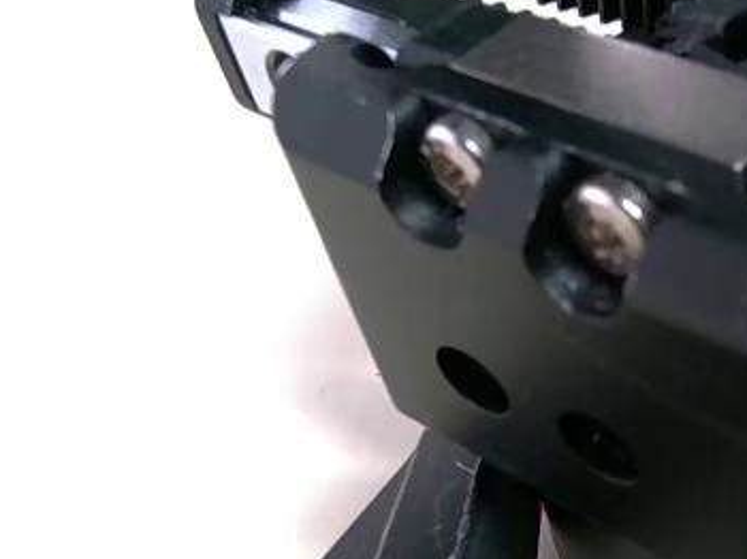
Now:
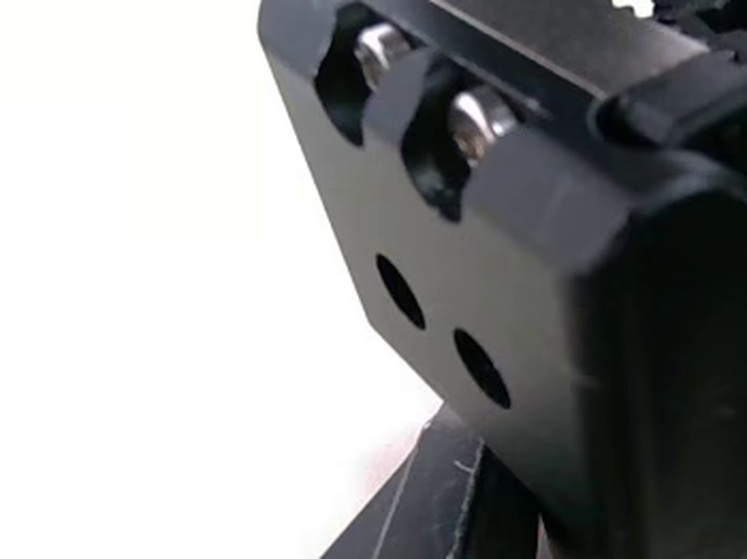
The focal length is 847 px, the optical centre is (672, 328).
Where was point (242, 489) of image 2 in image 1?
out of view
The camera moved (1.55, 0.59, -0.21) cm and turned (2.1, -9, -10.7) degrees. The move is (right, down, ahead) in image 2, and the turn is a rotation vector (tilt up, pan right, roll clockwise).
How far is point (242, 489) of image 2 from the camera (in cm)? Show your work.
In image 1: out of view, so can't triangulate
Depth ≈ 10.0 cm
